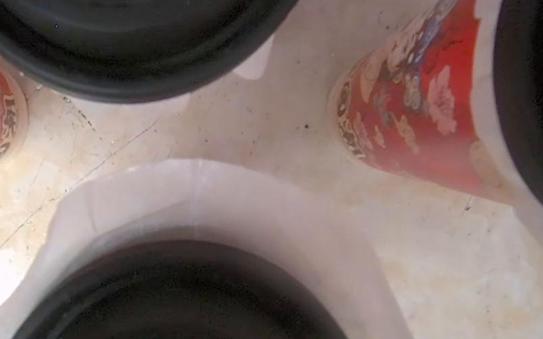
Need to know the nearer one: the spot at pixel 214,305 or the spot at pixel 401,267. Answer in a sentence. Of the spot at pixel 214,305 and the spot at pixel 401,267, the shallower in depth is the spot at pixel 214,305.
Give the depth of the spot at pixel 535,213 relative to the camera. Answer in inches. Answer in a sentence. Looking through the camera, the spot at pixel 535,213 is about 5.1 inches away.
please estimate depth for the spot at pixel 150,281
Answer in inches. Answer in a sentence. The image puts the spot at pixel 150,281 at a depth of 3.5 inches.
